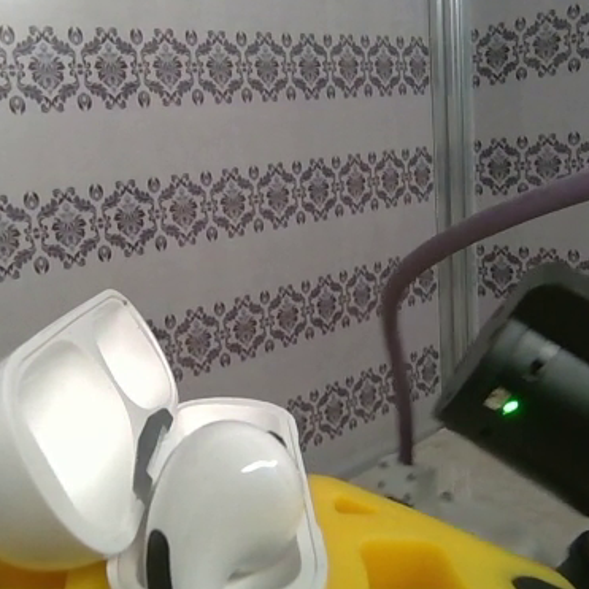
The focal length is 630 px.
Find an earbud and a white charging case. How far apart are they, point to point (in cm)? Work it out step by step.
Earbud: pixel (227, 505), depth ≈ 6.0 cm
White charging case: pixel (57, 442), depth ≈ 6.1 cm
Gap across the image ≈ 1.8 cm
Depth gap = 6.1 − 6.0 = 0.1 cm
Distance = √(gap across the image² + depth gap²) = √(1.8² + 0.1²) = 1.8 cm
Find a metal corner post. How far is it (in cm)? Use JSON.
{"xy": [459, 72], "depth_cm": 77.6}
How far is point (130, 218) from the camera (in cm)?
58.3
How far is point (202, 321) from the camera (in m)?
0.64
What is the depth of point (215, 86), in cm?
61.9
